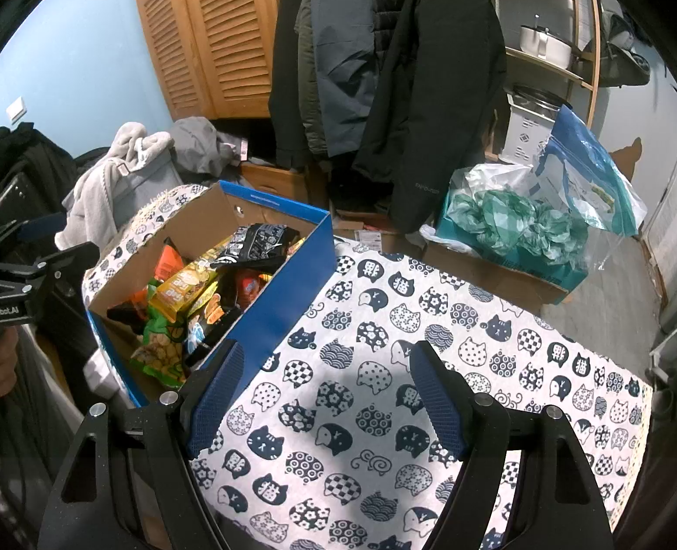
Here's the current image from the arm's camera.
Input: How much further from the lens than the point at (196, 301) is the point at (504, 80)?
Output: 4.5 inches.
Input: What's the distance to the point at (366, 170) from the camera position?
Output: 24.5 inches.
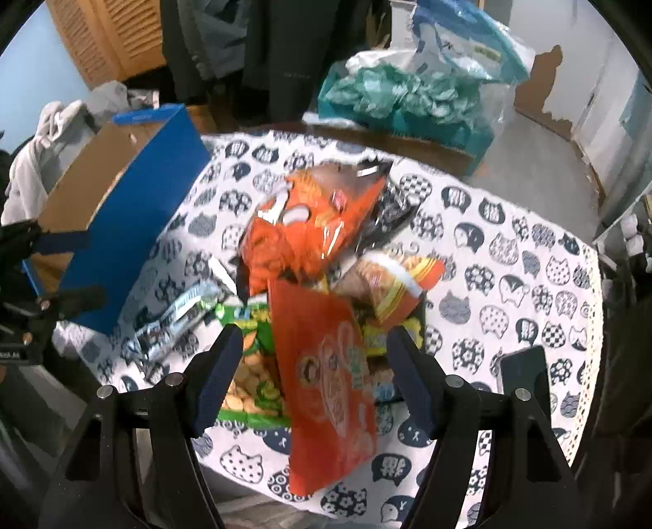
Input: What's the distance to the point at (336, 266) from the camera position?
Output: 10.2 inches.
